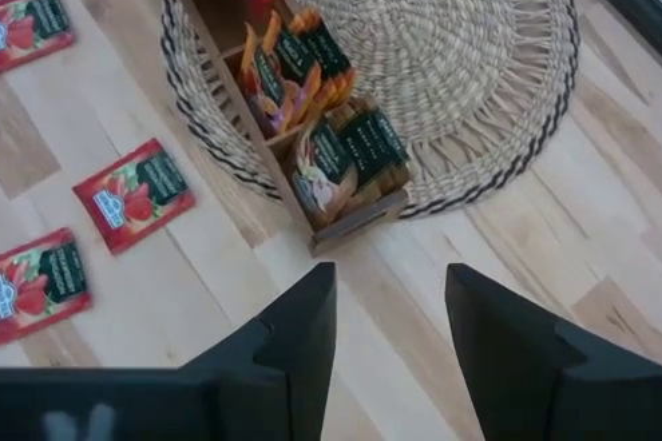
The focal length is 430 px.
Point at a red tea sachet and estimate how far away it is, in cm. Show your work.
Pixel: (137, 194)
Edges: (95, 221), (178, 170)
Size in pixels = √((178 − 95)² + (221 − 170)²) = 97 px
Real size ≈ 7.4 cm
Depth = focal length × real size ÷ size in pixels = 430 × 7.4 ÷ 97 = 32.8 cm
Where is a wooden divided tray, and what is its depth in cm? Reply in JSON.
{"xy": [213, 0], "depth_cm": 35.6}
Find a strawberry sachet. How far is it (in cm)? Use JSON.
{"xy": [20, 24], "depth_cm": 36.9}
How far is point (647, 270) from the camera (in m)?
0.351
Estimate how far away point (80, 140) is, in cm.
35.4
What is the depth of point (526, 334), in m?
0.068
